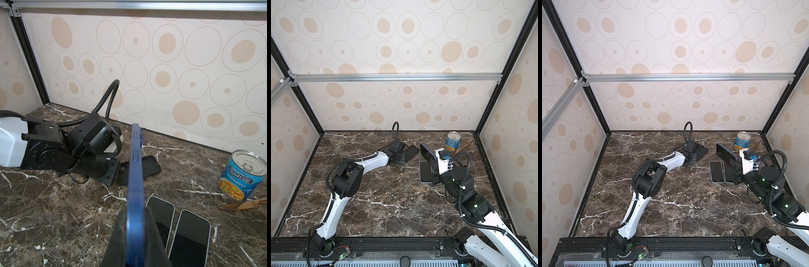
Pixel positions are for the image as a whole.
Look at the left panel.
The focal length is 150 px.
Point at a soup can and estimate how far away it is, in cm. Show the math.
Pixel: (243, 175)
Opposite edges: (232, 198), (254, 154)
Apparent span = √((254 − 232)² + (198 − 154)²) = 49 px
Actual span ≈ 12.9 cm
Depth = focal length × actual span ÷ apparent span = 150 × 12.9 ÷ 49 = 39.5 cm
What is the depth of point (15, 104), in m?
0.736
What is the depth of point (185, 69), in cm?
51.2
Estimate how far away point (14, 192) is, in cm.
42.9
